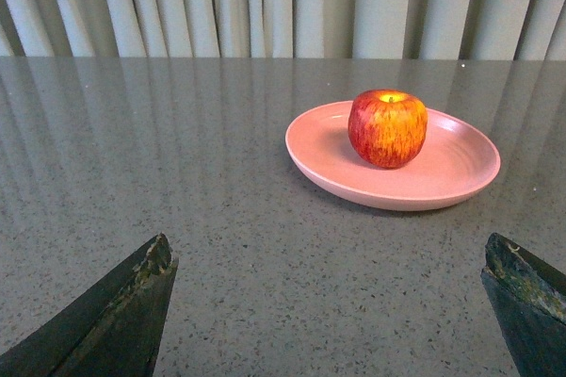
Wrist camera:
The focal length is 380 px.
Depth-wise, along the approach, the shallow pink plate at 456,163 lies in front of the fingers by 9.0 in.
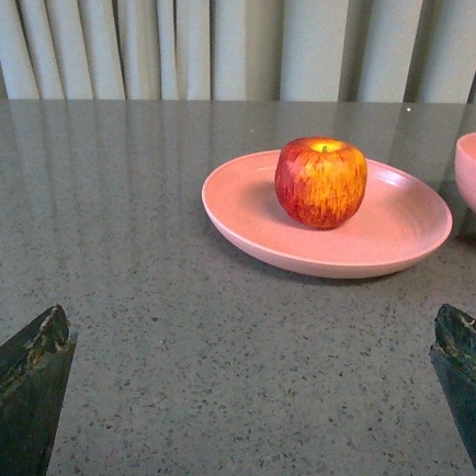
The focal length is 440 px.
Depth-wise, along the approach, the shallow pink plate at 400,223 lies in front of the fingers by 8.9 in.
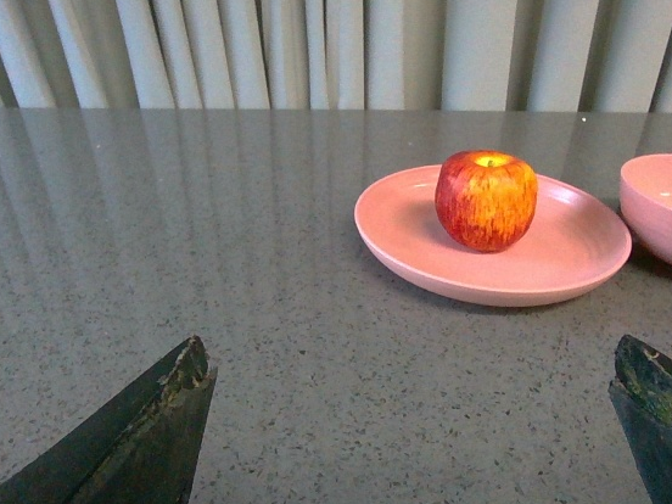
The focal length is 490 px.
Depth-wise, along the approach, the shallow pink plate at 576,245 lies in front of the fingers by 9.0 in.
